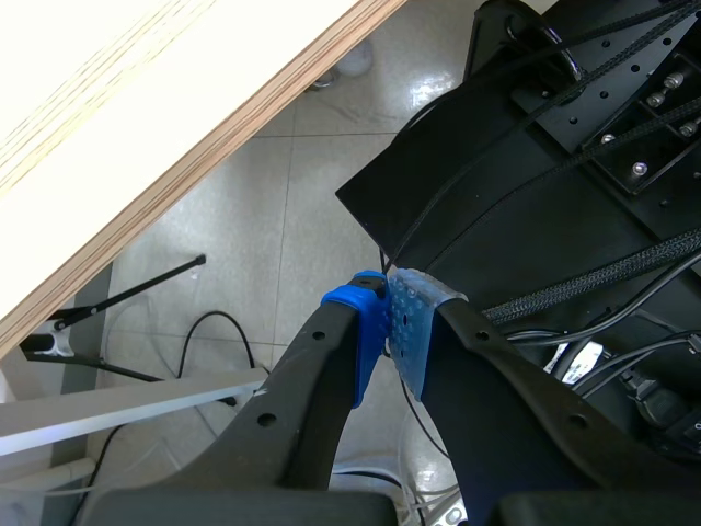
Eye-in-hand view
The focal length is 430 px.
Tell me the distance between the camera and the point at (x=371, y=78). Answer in cm. Tell me briefly.
=> The point at (x=371, y=78) sits about 91.5 cm away.
How far is the point at (x=404, y=335) from the point at (x=301, y=402) in cm? Tell me briefly.
=> 4.6 cm or so.
Tell me how far into the scene the point at (x=62, y=427) sits, measured from the camera. Answer in cm. Tell me briefly.
=> Approximately 38.0 cm.
